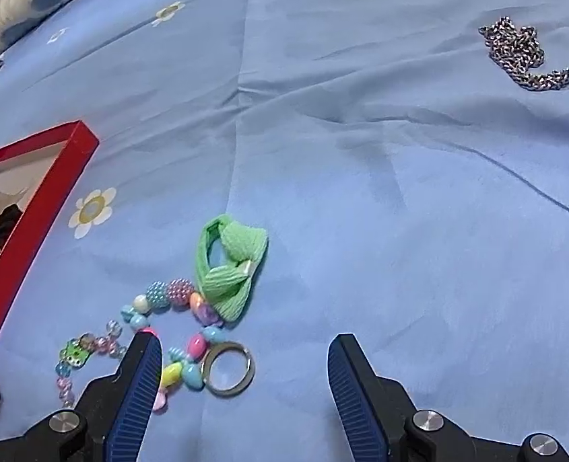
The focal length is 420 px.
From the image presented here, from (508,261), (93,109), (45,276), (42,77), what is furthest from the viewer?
(42,77)

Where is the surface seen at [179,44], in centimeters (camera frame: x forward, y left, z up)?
(37.6, 10.1, 18.8)

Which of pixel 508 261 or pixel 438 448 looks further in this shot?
pixel 508 261

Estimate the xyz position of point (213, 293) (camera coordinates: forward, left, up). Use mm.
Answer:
(179, 31, -28)

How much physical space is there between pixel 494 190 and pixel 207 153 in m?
0.17

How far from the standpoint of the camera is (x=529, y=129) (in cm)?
17.7

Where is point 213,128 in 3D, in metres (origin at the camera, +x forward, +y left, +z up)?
(0.274, 0.048, 0.070)

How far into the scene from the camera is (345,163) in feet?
0.70

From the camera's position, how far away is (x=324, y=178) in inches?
8.33

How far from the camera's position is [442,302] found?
0.496 ft

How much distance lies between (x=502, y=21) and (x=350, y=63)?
0.12 metres

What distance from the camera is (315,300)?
0.570ft

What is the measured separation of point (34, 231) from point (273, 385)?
228mm

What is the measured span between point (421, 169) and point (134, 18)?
474 millimetres

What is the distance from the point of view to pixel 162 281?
0.697 ft

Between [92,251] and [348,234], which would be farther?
[92,251]

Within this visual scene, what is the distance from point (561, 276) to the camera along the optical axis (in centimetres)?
13.5

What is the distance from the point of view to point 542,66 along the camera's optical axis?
0.657 ft

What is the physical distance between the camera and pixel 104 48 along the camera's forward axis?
0.47 m

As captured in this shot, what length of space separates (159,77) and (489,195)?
11.91 inches

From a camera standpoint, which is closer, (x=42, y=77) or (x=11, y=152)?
(x=11, y=152)

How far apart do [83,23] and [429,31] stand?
60.5cm

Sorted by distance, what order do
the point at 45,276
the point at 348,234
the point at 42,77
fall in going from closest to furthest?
the point at 348,234 → the point at 45,276 → the point at 42,77
